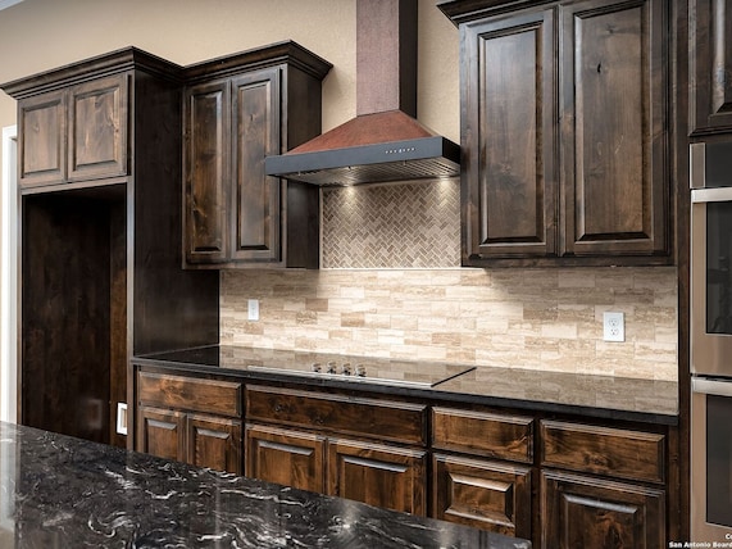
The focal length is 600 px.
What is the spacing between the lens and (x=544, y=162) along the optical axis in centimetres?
241

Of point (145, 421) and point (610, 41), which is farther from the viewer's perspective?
point (145, 421)

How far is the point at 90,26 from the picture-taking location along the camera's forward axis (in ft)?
14.4

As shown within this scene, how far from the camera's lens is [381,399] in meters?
2.42

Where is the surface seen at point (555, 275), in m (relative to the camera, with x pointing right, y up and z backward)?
(0.87, 0.00, -2.75)

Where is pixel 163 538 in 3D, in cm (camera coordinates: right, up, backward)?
(-31, -41, -93)

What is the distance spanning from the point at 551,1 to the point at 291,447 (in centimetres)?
215

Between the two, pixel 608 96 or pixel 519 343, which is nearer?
pixel 608 96

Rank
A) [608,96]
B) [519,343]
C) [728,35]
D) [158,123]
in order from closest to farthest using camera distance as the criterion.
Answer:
[728,35] → [608,96] → [519,343] → [158,123]

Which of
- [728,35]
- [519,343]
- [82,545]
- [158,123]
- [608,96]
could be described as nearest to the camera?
[82,545]

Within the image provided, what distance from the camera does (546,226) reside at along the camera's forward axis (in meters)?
2.42

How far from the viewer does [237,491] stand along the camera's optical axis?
1126mm

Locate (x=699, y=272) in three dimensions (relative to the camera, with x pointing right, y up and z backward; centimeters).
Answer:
(107, 1, -192)

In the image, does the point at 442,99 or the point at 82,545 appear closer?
the point at 82,545

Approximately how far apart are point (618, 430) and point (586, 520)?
0.33 meters

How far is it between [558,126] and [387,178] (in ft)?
3.15

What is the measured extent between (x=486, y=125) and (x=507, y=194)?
1.02 feet

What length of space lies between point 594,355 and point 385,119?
1.44 meters

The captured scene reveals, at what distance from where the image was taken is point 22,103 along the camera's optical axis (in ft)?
12.0

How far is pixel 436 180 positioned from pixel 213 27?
1.89 meters

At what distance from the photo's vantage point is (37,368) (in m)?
3.74

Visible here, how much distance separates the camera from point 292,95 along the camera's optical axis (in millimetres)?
3186

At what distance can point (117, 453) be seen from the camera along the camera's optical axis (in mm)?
1377
